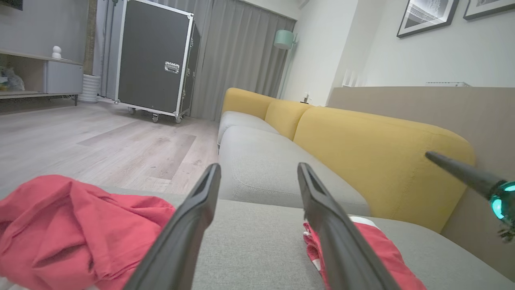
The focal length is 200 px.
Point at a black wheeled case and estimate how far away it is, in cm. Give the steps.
Pixel: (155, 60)
Endpoints: (119, 58), (187, 64)
Apparent size = √((187 - 119)² + (64 - 58)²) = 68 px
Actual size ≈ 72.9 cm
Depth = focal length · actual size / apparent size = 200 · 72.9 / 68 = 214.4 cm
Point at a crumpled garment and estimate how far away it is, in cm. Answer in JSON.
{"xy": [69, 229], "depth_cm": 18.6}
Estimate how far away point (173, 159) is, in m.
1.492
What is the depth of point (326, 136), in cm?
125.3
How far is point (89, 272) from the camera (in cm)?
16.8
